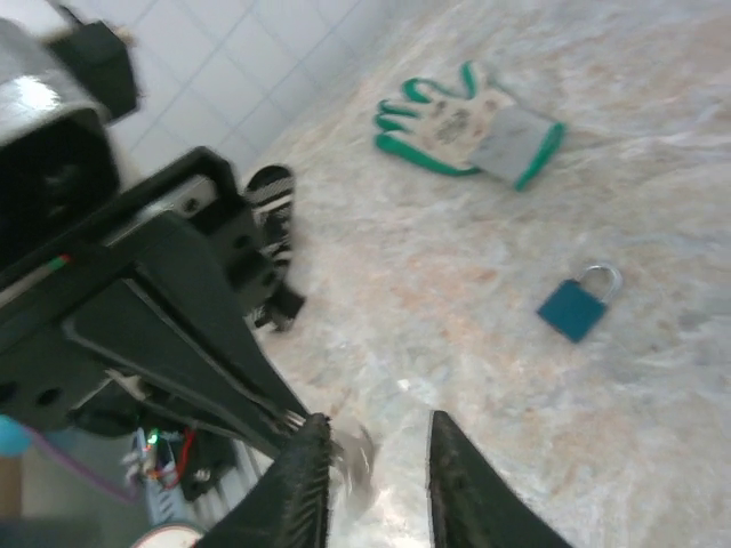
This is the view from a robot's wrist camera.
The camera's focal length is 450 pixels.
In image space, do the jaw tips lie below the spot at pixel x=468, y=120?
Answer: yes
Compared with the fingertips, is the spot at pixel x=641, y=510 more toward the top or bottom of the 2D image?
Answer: bottom
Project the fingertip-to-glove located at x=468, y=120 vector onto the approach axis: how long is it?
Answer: roughly 404 mm
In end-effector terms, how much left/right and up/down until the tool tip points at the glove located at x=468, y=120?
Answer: right by 93 mm and up by 16 mm
